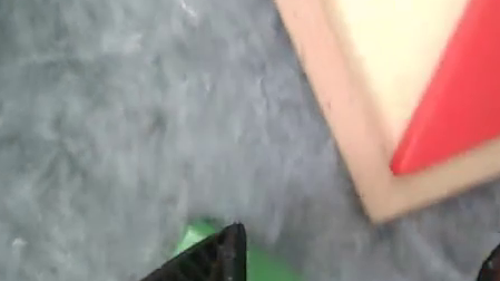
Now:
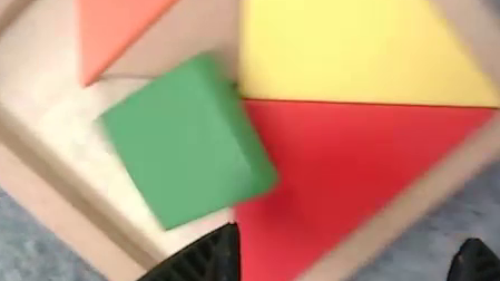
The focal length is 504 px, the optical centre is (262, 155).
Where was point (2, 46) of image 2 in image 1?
out of view
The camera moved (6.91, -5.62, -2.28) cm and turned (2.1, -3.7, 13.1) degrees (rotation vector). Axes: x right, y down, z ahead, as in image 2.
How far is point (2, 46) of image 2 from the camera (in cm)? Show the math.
In image 1: out of view, so can't triangulate
Estimated depth ≈ 13.2 cm
